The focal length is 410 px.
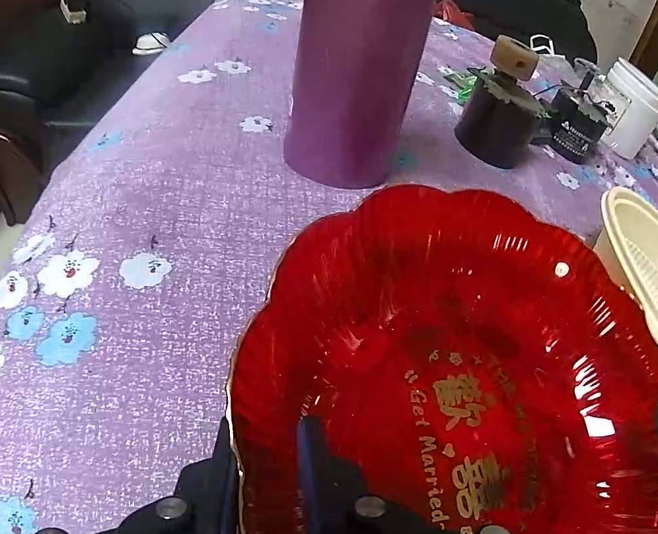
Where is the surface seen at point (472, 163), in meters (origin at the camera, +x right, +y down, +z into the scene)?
(0.107, -0.078, 0.281)

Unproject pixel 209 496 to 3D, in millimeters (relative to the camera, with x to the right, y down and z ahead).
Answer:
(-25, 50, 75)

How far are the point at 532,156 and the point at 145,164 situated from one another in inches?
12.01

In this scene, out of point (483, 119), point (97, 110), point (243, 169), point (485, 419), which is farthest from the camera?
point (97, 110)

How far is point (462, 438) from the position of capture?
14.8 centimetres

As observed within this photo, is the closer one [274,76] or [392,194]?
[392,194]

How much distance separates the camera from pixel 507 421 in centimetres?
15.7

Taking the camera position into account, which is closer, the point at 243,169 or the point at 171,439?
the point at 171,439

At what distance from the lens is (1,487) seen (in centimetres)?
9.2

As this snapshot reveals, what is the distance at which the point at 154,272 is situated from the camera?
0.529 ft

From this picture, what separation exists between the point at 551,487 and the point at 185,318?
17.7 centimetres

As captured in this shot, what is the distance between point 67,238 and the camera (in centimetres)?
15.9

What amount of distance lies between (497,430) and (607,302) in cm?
8.1

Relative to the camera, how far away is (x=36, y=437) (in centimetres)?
10.7

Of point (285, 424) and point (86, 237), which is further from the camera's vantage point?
point (86, 237)

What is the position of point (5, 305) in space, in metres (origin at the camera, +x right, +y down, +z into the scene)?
(-0.139, 0.012, 0.135)

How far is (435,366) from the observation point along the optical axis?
16.4 cm

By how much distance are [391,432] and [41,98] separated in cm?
107.9

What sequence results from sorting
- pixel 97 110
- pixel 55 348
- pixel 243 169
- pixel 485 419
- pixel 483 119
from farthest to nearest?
pixel 97 110, pixel 483 119, pixel 243 169, pixel 485 419, pixel 55 348

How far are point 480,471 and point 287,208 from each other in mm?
153

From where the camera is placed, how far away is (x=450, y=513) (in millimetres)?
129

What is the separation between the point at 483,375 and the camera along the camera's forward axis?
167mm
